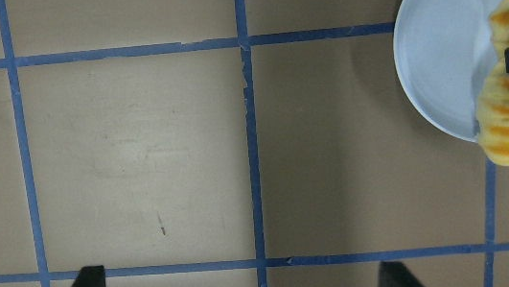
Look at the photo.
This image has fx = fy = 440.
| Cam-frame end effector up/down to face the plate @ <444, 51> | Up |
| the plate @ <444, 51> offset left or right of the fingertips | Right by 22cm |
